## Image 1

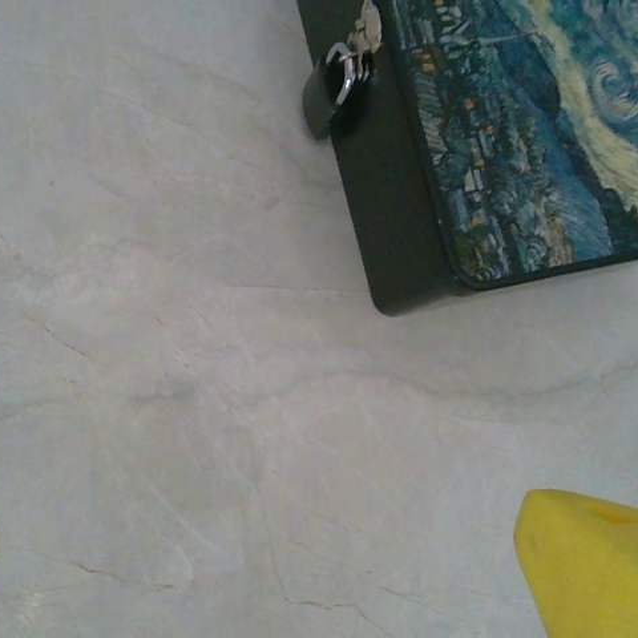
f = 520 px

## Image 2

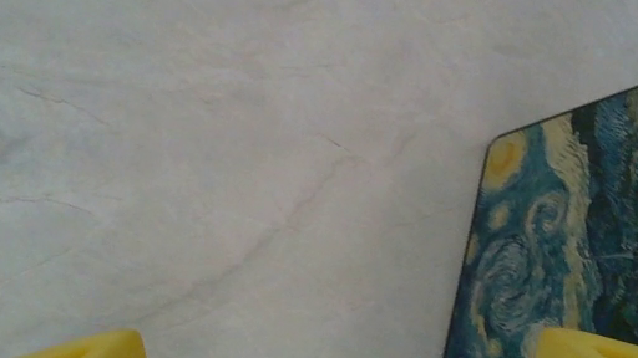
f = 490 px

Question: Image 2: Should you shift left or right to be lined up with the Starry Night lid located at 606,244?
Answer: right

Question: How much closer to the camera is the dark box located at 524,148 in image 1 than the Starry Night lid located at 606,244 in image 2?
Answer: 4.7 centimeters

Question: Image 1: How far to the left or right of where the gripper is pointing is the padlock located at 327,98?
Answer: 3.9 centimeters to the right

